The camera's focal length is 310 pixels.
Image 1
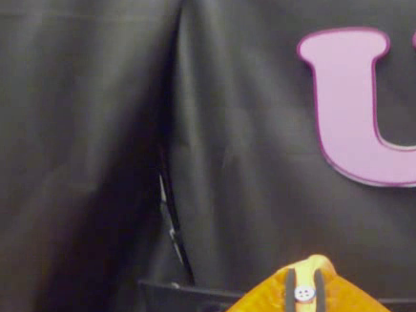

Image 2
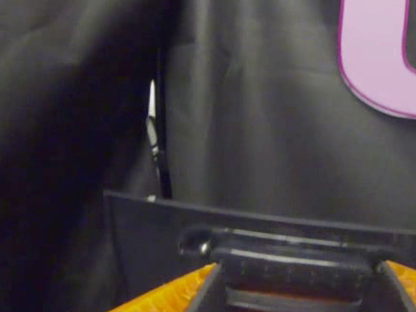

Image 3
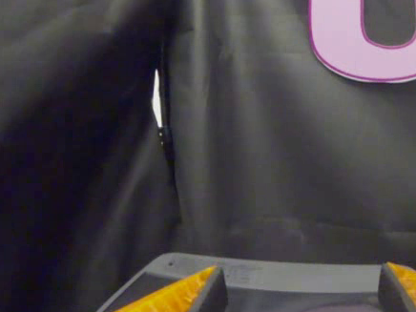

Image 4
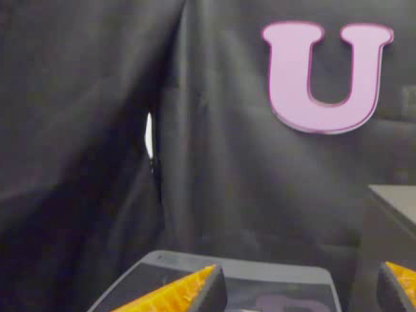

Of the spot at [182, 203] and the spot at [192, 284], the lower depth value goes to the spot at [192, 284].
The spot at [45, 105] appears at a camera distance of 43.5 centimetres.
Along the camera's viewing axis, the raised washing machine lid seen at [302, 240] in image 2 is 22.3 centimetres out.
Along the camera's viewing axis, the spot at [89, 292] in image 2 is 41.5 centimetres out.
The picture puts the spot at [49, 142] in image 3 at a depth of 36.0 centimetres.
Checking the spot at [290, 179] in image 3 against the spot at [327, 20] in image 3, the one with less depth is the spot at [327, 20] in image 3.
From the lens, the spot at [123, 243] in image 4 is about 67.7 centimetres away.
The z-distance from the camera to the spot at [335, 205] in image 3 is 57.3 centimetres.
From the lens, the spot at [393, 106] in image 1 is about 42.1 centimetres away.
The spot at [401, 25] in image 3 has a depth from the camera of 43.1 centimetres.
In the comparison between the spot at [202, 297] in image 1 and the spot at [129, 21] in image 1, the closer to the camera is the spot at [202, 297] in image 1.
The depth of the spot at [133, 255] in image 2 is 29.9 centimetres.
